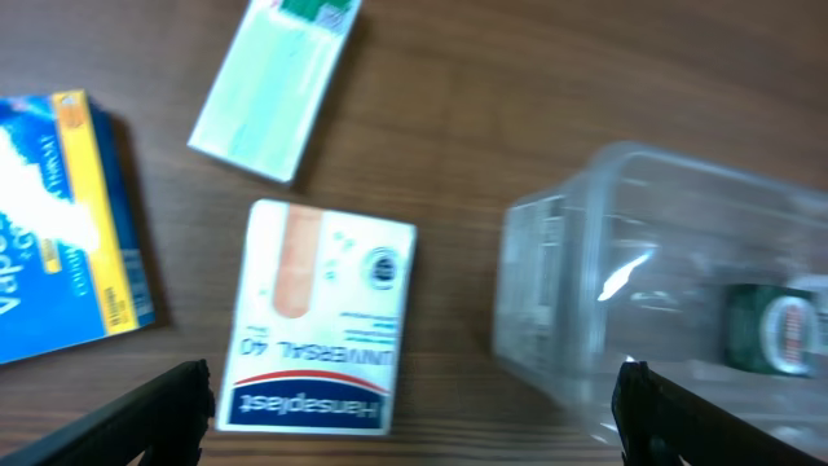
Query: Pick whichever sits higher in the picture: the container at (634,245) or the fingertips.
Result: The container at (634,245) is higher in the picture.
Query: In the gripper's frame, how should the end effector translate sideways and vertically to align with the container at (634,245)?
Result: Shift 159 mm to the right and 68 mm down.
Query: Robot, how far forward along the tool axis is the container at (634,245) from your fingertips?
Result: The container at (634,245): 198 mm.
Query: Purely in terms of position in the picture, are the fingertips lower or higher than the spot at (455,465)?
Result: The fingertips are higher in the picture.
